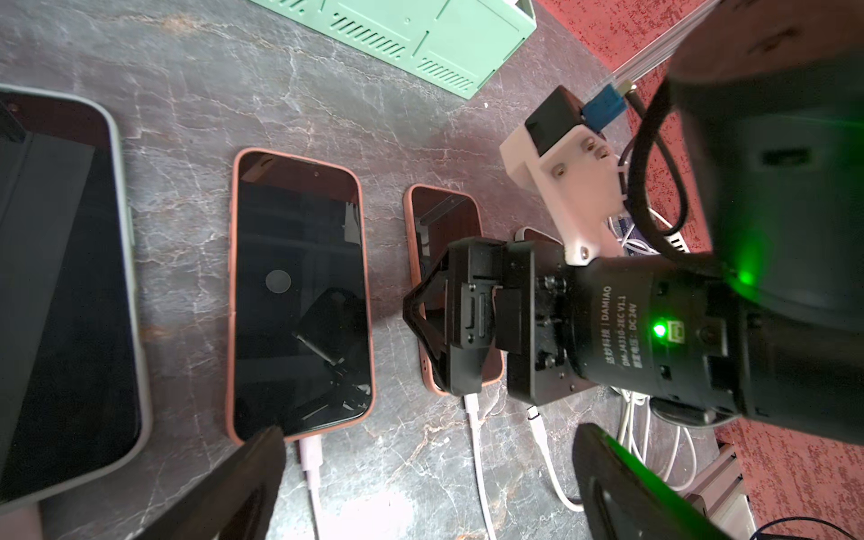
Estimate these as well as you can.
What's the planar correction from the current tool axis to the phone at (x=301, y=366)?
6.8 centimetres left; 2.9 centimetres down
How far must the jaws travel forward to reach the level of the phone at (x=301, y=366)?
6.0 centimetres
